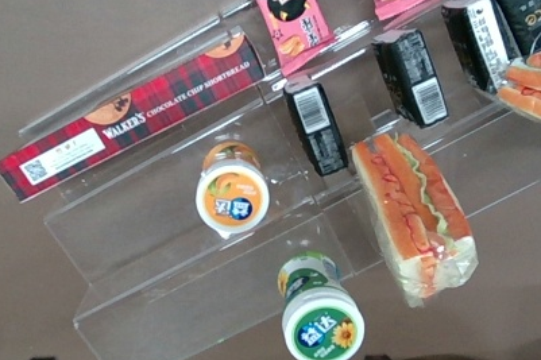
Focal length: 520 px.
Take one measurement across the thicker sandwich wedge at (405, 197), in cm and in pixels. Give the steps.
Physical size ≈ 12.3 cm
Opposite edges: (375, 134), (449, 288)
Size in the image = √((449 − 375)² + (288 − 134)²) = 171 px
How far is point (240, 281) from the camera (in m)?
0.569
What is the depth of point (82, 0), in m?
0.508
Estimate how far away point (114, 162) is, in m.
0.533
